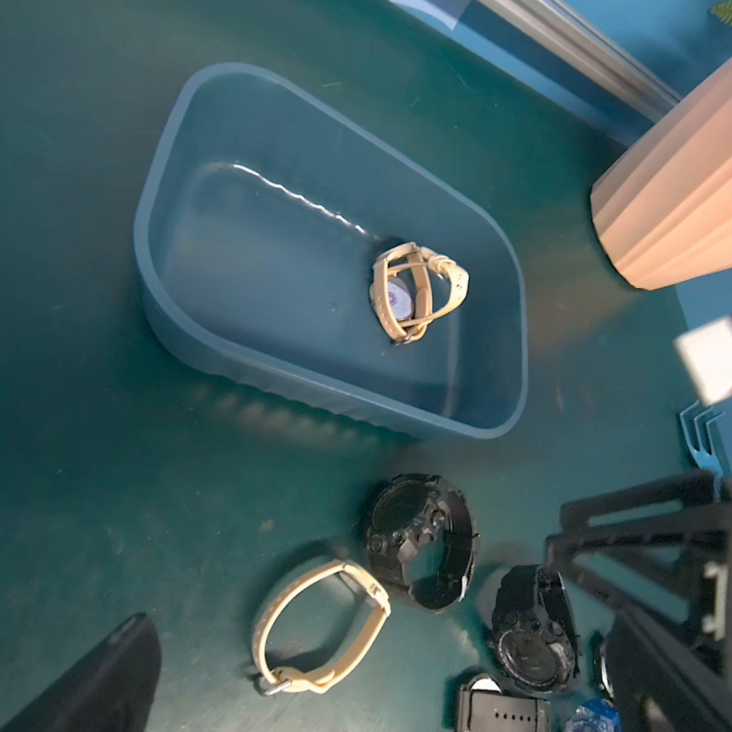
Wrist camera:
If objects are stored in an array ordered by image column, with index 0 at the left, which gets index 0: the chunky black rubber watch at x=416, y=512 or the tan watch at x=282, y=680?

The tan watch.

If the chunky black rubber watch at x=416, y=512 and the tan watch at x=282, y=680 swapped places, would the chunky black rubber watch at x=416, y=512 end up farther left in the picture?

Yes.

